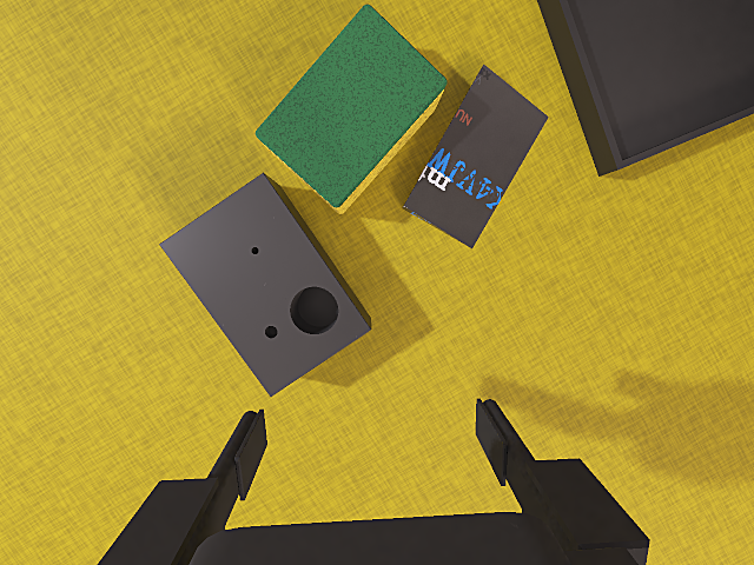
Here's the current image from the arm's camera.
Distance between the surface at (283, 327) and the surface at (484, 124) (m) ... 0.19 m
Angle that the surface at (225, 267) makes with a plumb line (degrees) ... 90 deg
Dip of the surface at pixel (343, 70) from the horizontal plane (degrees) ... 0 deg
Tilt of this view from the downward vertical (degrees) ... 5 deg
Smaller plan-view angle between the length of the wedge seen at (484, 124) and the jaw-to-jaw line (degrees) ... 59 deg
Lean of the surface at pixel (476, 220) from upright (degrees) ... 78 deg
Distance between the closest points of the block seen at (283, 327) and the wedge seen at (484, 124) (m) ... 0.06 m
